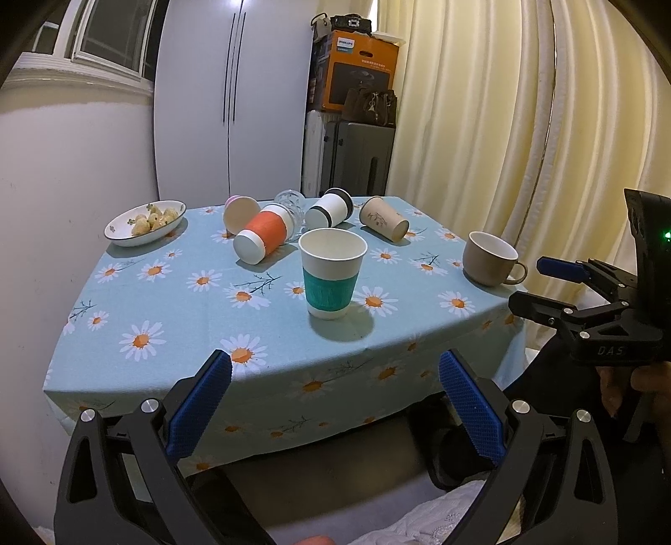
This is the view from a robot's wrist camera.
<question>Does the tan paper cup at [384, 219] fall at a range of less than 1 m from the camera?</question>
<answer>yep</answer>
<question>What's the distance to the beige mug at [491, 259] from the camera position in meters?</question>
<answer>0.367 m</answer>
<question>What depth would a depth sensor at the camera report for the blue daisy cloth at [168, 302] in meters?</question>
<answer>0.298 m</answer>
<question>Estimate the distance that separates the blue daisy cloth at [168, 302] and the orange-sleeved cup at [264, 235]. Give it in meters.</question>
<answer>0.172 m</answer>
